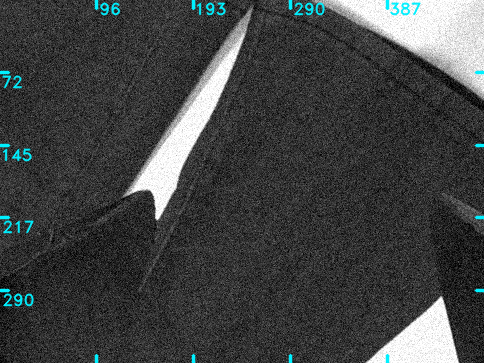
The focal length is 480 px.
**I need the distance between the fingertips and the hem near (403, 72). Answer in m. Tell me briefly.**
Around 0.16 m, I'd say.

